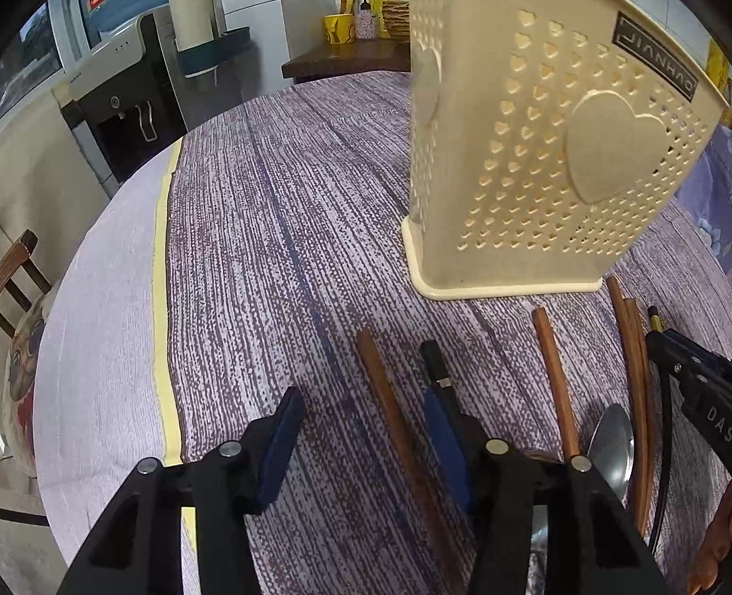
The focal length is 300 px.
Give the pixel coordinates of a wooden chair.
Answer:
[4,280]

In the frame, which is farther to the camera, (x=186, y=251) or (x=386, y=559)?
(x=186, y=251)

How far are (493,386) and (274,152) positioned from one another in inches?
9.82

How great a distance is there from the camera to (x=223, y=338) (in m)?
0.14

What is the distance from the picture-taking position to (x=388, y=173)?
0.21 meters

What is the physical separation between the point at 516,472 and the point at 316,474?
8.1 centimetres

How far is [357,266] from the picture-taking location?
6.41 inches

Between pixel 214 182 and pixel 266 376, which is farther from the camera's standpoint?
pixel 214 182

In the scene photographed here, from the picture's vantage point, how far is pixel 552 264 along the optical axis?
13.2 centimetres

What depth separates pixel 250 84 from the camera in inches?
23.94

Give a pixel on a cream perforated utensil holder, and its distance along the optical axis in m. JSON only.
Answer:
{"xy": [547, 150], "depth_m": 0.075}

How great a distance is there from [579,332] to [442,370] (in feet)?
0.29

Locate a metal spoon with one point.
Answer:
(612, 445)

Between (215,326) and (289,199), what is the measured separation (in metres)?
0.10

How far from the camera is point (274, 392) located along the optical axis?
125 millimetres

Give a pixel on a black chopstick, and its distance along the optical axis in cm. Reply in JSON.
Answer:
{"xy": [437, 372], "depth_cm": 12.7}

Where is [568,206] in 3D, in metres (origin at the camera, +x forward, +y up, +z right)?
(0.096, 0.038, 0.082)

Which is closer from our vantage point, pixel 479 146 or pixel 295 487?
pixel 479 146

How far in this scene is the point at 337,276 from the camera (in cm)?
16.0

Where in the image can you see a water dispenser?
(119, 110)

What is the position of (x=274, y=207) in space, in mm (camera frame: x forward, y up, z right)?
(194, 63, -64)

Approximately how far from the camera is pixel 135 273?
167mm
